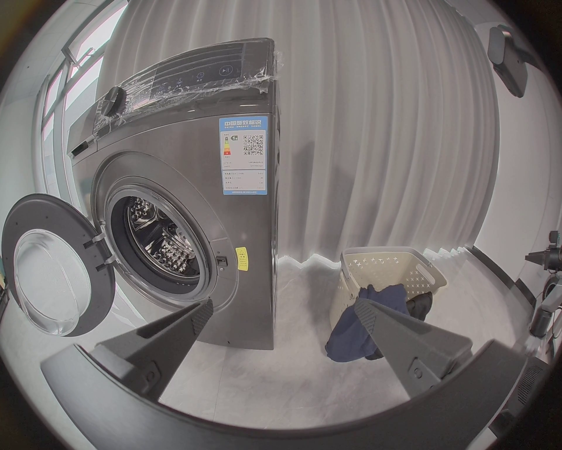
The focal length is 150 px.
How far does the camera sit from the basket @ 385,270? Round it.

59 cm

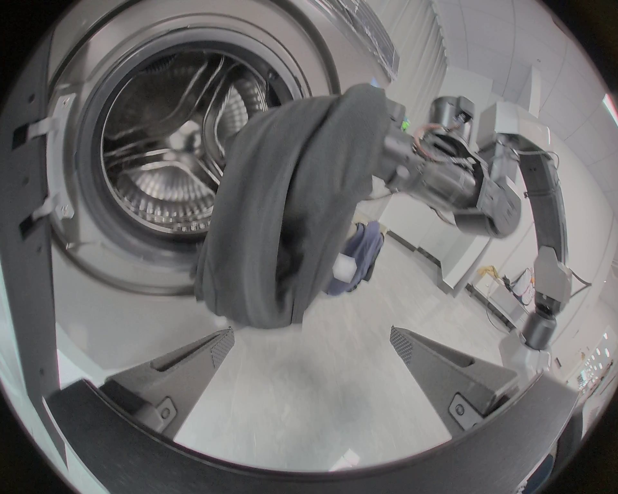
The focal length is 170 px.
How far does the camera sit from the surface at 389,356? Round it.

58 cm

